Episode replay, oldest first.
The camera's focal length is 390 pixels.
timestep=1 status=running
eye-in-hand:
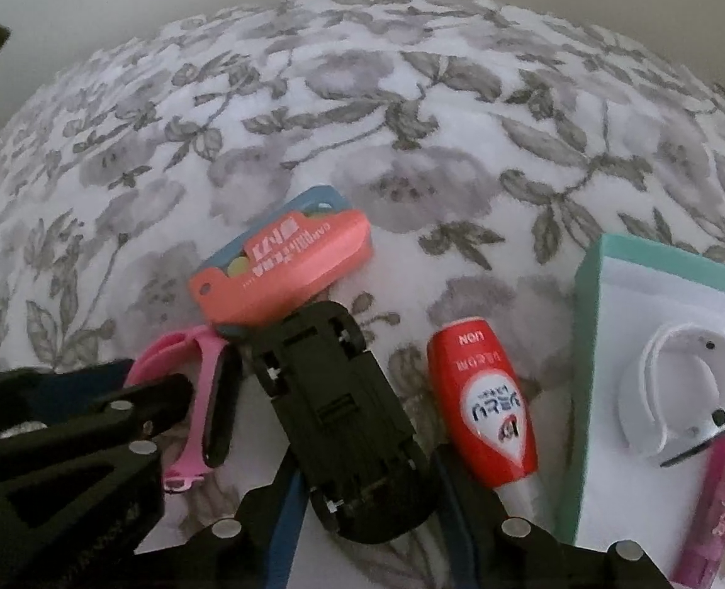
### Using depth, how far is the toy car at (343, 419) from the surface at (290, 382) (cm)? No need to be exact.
2

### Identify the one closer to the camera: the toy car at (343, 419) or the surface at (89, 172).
toy car at (343, 419)

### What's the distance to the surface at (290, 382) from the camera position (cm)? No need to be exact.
11

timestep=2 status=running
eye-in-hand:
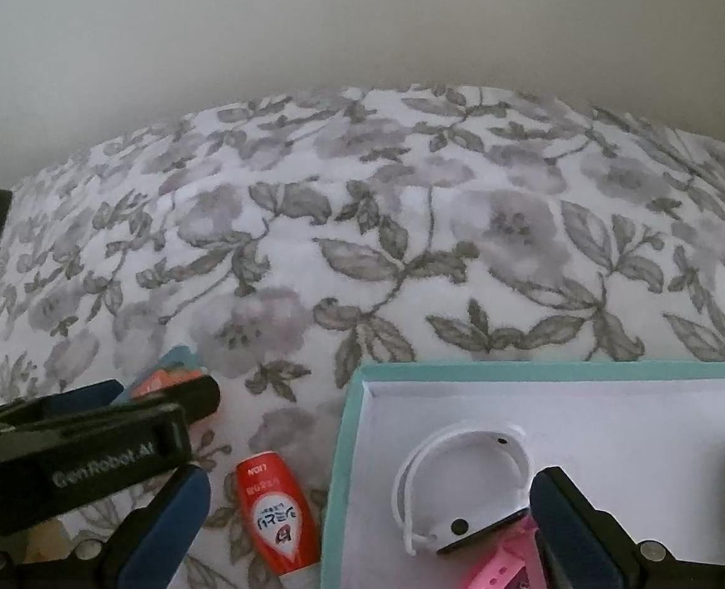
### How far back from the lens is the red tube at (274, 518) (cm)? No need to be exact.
13

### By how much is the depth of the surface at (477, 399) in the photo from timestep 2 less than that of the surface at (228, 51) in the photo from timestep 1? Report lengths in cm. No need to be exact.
12

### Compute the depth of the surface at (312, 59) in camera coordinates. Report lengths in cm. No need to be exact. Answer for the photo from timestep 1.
24

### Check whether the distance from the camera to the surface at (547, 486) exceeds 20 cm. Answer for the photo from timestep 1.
No.

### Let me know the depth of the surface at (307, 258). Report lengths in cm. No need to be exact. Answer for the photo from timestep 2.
23

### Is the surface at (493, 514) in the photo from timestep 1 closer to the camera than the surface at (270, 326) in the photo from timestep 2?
Yes.

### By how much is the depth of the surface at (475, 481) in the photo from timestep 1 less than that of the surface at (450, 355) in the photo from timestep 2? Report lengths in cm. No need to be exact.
9

